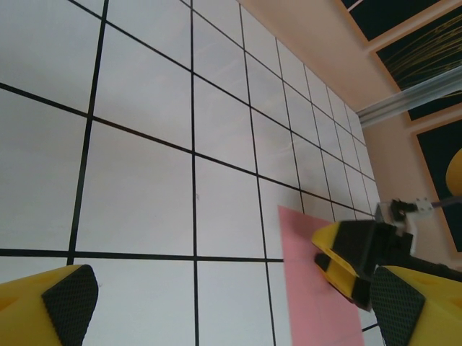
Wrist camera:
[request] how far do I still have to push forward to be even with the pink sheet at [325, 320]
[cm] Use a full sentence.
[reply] Moving straight along its axis, the tool tip reaches the level of the pink sheet at [325, 320] after 17.4 centimeters.
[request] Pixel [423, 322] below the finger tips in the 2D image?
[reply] Yes.
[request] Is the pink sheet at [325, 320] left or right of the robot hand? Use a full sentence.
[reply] Relative to the gripper, the pink sheet at [325, 320] is on the right.
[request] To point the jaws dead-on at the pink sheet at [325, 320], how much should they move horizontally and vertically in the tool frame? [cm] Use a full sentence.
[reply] The sideways and vertical offset from the gripper's axis to the pink sheet at [325, 320] is 12.0 centimeters right and 25.6 centimeters down.
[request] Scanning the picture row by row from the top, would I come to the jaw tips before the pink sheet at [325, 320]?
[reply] Yes.
